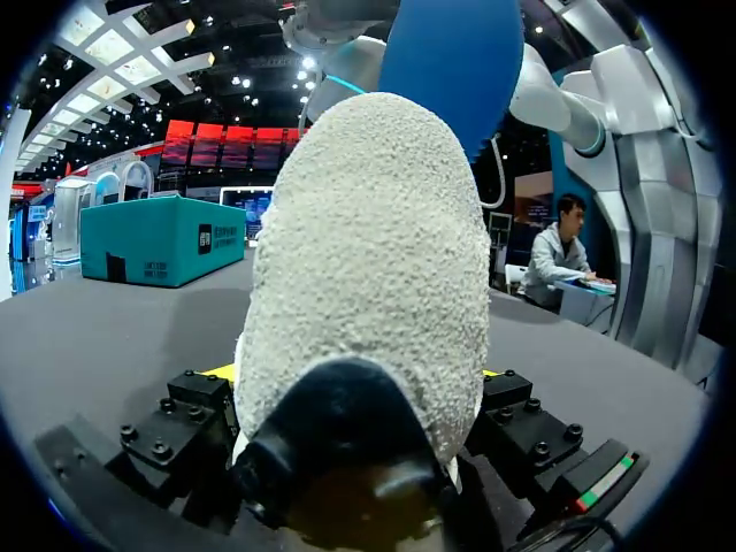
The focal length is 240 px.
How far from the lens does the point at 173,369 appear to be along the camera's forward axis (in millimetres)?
122

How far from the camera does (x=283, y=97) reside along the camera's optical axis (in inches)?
163.76

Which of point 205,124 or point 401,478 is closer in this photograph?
point 401,478

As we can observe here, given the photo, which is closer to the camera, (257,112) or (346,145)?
(346,145)

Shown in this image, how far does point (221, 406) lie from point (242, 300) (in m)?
0.257

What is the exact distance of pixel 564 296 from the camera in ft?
2.817

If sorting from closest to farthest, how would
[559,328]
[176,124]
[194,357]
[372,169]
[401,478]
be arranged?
[401,478] < [372,169] < [194,357] < [559,328] < [176,124]

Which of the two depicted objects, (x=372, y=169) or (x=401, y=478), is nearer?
(x=401, y=478)

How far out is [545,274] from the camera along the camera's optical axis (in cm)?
112.0

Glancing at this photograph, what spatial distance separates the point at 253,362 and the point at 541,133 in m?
4.952

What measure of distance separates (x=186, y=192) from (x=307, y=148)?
5.845 m

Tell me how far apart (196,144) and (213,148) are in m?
0.478

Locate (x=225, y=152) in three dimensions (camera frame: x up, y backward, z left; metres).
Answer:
(2.665, -4.210, 2.908)

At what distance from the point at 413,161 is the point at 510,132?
5356 mm

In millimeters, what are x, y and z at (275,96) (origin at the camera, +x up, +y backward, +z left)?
(3976, -4082, 1879)

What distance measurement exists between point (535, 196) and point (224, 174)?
6072 millimetres

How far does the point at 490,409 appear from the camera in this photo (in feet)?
0.198

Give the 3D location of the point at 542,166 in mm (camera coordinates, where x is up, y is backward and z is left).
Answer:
(1875, -2998, -3125)

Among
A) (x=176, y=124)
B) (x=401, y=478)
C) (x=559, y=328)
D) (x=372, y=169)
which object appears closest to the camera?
(x=401, y=478)

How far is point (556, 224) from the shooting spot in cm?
121.6

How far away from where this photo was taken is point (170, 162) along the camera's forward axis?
12.292ft

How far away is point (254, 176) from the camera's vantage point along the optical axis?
458.7 cm

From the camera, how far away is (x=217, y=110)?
378.8 cm
